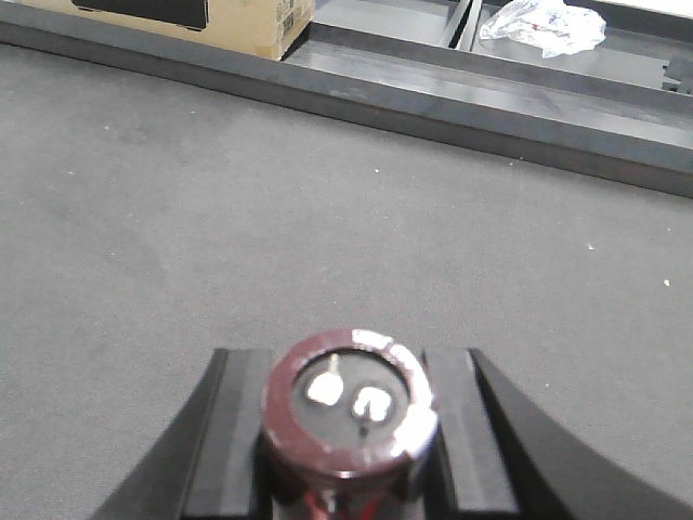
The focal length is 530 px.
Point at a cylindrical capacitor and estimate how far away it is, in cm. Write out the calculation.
Pixel: (350, 417)
Endpoints: (263, 424), (436, 424)
Apparent size = 436 - 263 = 173 px
Real size ≈ 2.8 cm
Distance = focal length * real size / apparent size = 530 * 2.8 / 173 = 8.6 cm
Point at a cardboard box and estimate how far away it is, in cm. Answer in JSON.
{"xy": [261, 27], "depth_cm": 82.3}
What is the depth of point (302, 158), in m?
0.797
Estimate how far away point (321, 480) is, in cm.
8.2
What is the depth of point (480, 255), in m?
0.691
